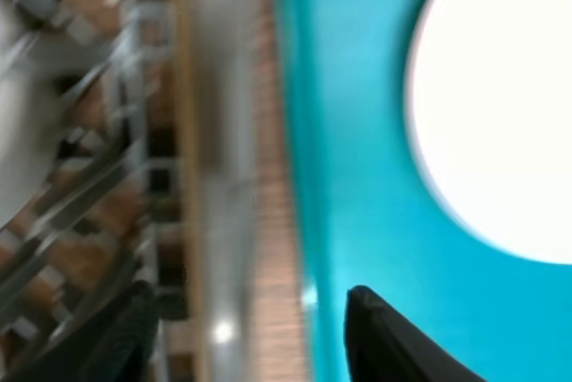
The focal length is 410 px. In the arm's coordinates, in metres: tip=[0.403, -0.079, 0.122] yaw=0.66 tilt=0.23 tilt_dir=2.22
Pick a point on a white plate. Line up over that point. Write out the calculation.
White plate: pixel (529, 91)
Where the gripper would land: (250, 171)
Gap right in the image ≈ 0.136 m
Gap up in the image ≈ 0.044 m
Image right, in the arm's axes = (cos(yaw), sin(yaw)) = (cos(0.66), sin(0.66)) = (0.790, 0.613)
Image up, in the arm's axes = (-sin(yaw), cos(yaw)) = (-0.613, 0.790)
Move = gap right × image right + gap up × image up = 0.136 × (0.790, 0.613) + 0.044 × (-0.613, 0.790) = (0.080, 0.118) m
Goal = tip + move = (0.403, -0.079) + (0.080, 0.118) = (0.483, 0.039) m
Distance to move = √(0.080² + 0.118²) = 0.143 m
Already lined up (within 0.02 m)? 0.143 ≥ 0.02, so no
